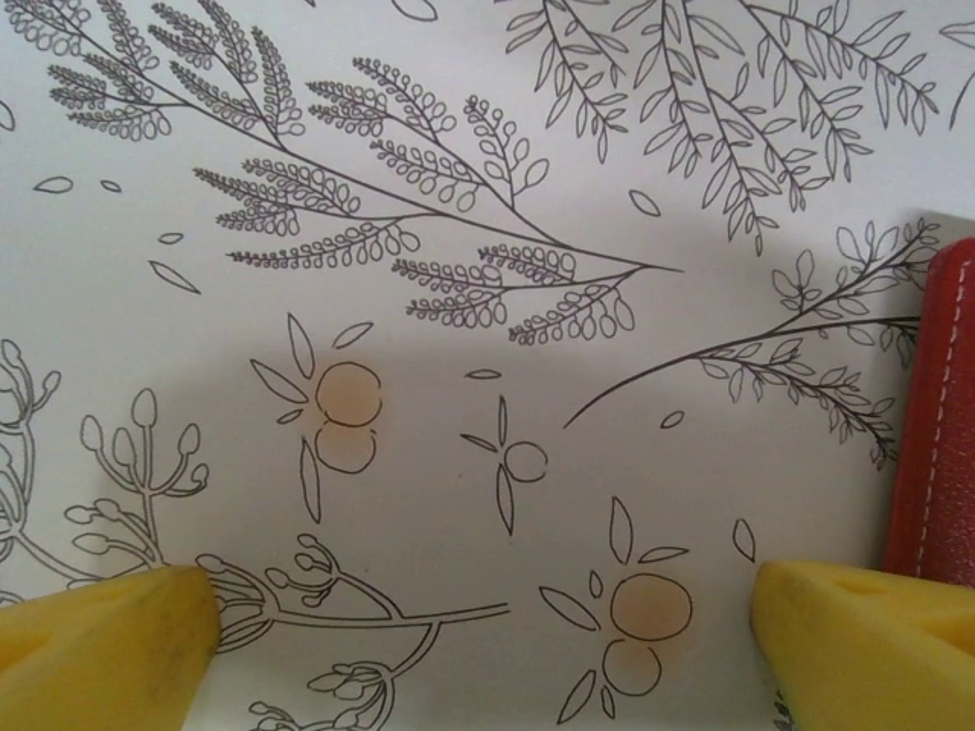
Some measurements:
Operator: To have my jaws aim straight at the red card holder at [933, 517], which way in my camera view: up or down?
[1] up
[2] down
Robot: 1
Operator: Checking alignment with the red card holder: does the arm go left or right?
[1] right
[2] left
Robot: 1
